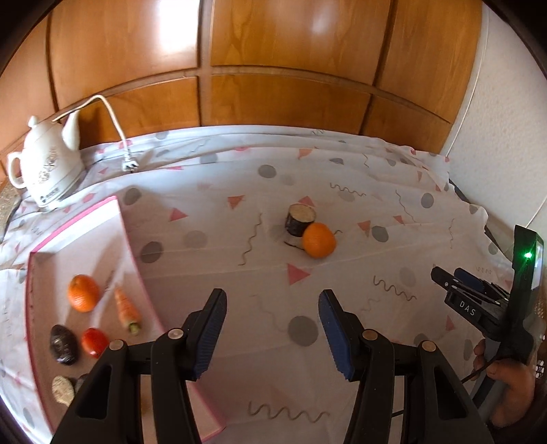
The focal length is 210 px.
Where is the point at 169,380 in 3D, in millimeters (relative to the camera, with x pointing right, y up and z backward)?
(-32, -45, -49)

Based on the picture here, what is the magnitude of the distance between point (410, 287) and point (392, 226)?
0.360 feet

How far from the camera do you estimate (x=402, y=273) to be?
242 mm

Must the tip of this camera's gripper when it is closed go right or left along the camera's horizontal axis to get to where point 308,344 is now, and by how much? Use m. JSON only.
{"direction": "right", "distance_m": 0.035}

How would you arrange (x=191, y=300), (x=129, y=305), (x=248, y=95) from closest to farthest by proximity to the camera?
1. (x=129, y=305)
2. (x=191, y=300)
3. (x=248, y=95)

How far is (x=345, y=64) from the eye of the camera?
31.7 cm

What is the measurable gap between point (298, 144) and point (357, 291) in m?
0.31

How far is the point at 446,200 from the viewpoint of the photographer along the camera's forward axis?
30.7 cm

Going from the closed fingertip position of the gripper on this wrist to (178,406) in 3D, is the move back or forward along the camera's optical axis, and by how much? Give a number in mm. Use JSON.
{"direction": "back", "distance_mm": 90}

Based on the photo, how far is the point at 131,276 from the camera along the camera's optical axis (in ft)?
0.62

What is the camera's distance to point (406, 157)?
435 mm

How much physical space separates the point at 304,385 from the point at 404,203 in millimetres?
349

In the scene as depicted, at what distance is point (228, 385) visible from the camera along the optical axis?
143mm

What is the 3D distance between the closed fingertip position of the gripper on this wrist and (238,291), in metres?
0.08

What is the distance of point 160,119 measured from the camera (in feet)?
1.15

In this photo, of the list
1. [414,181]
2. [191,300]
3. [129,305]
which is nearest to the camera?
[129,305]

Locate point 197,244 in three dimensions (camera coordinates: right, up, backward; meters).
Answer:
(-0.086, -0.007, -0.234)

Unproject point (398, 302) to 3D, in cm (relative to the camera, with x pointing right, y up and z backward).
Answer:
(15.2, -7.7, -21.2)

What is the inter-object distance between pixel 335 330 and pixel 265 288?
13.1 centimetres

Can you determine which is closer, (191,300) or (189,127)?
(191,300)

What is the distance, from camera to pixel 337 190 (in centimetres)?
33.8

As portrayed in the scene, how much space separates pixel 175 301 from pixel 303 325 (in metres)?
0.13

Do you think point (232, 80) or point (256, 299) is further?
point (232, 80)

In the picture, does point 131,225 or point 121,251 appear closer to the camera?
point 121,251

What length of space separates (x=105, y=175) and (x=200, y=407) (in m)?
0.42

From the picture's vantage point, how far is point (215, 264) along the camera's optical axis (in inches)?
8.67

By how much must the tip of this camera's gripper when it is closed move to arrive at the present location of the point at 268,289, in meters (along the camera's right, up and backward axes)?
(-0.003, -0.017, -0.079)
